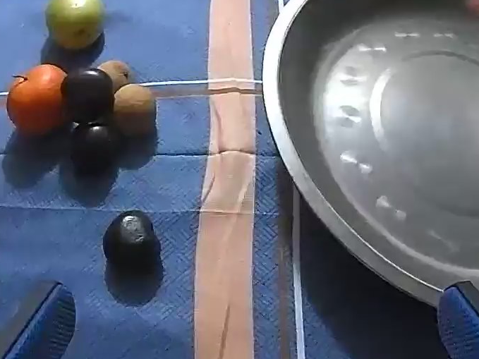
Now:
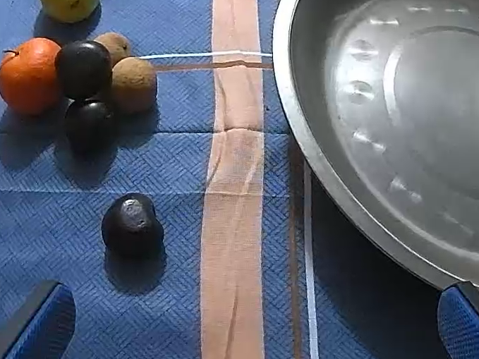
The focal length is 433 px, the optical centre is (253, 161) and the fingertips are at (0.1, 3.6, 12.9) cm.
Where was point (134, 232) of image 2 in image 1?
[132, 246]
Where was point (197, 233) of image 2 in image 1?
[192, 248]
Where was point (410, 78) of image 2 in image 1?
[397, 102]
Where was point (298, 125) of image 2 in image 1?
[285, 148]
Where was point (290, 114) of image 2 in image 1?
[279, 138]
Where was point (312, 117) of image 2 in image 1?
[299, 140]
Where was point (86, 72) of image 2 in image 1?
[90, 98]
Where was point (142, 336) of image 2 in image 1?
[140, 343]
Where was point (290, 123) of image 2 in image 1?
[279, 146]
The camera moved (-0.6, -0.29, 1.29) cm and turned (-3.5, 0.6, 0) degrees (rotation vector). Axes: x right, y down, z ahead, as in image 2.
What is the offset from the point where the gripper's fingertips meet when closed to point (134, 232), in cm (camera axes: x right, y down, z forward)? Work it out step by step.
Same point in image 1: (132, 246)
Lens distortion: too large to triangulate
Depth ≈ 16.9 cm
Right of the camera ≈ -4.8 cm
Down from the camera ≈ 2.9 cm
Offset = (right, down, depth) - fingertips = (-4.8, 2.9, 16.9) - (0.1, 3.6, 12.9) = (-4.9, -0.7, 4.0) cm
Between the fingers? no
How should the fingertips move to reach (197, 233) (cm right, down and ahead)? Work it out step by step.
Same point in image 1: (192, 248)
Lens distortion: too large to triangulate
Depth ≈ 18.6 cm
Right of the camera = (x - centre x) * depth / focal length = (197 - 253) * 18.6 / 433 = -2.4 cm
Down from the camera = (y - centre y) * depth / focal length = (233 - 161) * 18.6 / 433 = 3.1 cm
Offset = (right, down, depth) - fingertips = (-2.4, 3.1, 18.6) - (0.1, 3.6, 12.9) = (-2.5, -0.5, 5.7) cm
Between the fingers? no
